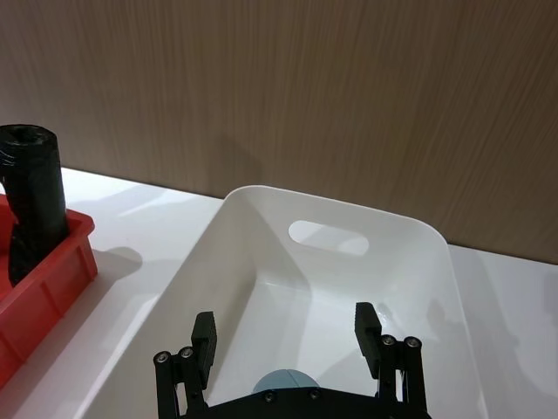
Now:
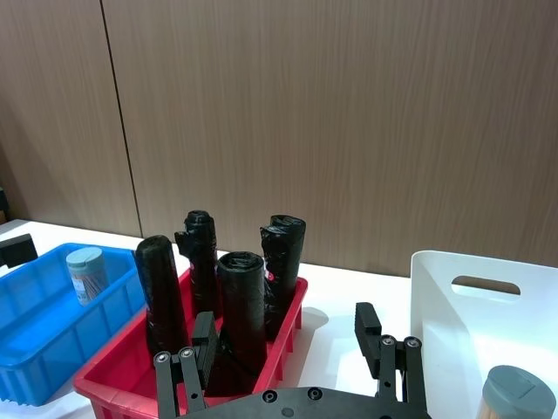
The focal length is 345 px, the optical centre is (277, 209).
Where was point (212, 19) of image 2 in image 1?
out of view
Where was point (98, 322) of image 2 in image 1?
out of view
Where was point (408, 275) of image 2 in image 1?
hidden
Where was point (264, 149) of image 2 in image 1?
[56, 12]
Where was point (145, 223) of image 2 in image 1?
out of view
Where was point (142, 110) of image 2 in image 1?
out of view
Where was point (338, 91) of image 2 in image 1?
out of view
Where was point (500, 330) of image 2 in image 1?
[344, 286]
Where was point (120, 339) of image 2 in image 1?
out of view
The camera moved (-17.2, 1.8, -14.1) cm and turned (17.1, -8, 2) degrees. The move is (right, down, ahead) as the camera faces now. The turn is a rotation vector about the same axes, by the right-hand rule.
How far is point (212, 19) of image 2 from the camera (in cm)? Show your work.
In image 1: out of view, so can't triangulate
Depth ~ 54.9 cm
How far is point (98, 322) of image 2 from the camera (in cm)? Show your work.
In image 1: out of view, so can't triangulate
Depth ~ 44.0 cm
